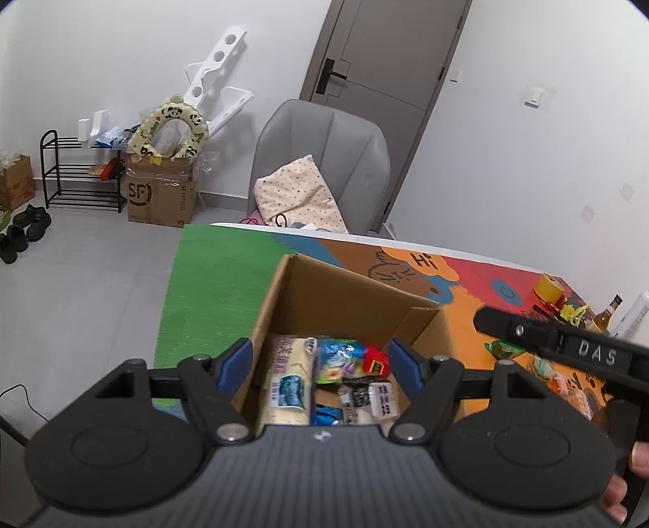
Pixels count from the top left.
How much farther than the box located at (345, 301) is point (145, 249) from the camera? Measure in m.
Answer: 1.11 m.
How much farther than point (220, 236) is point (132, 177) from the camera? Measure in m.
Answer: 0.91 m.
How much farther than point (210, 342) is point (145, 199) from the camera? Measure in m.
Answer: 1.16 m.
